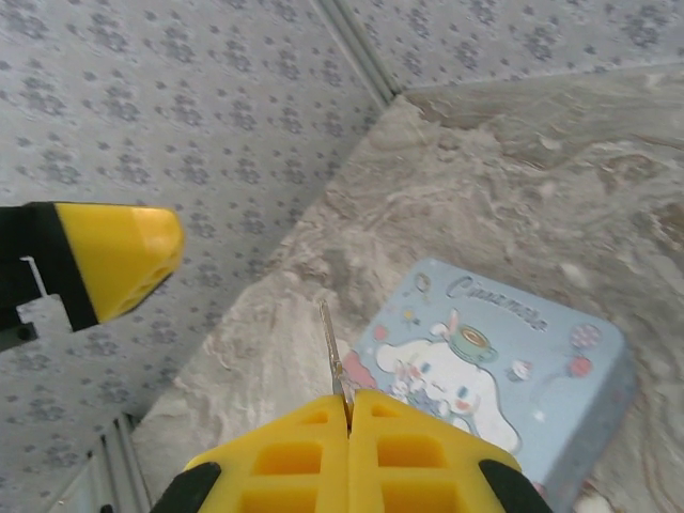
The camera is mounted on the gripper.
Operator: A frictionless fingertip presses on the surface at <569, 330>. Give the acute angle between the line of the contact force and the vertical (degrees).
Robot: 2°
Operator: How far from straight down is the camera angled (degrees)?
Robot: 54°
